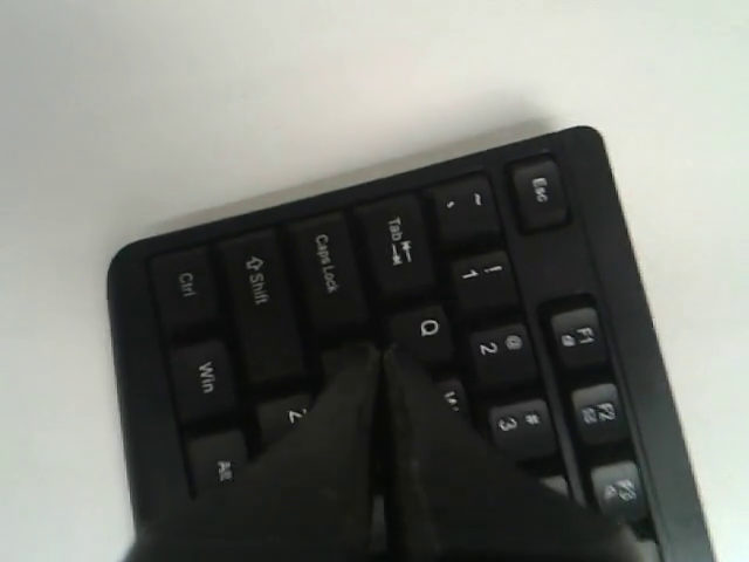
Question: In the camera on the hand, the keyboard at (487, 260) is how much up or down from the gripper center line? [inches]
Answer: Jog 0.8 inches up.

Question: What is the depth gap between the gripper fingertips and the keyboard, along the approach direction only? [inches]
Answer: About 1.4 inches, forward only.

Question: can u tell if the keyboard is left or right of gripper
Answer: Should be right.

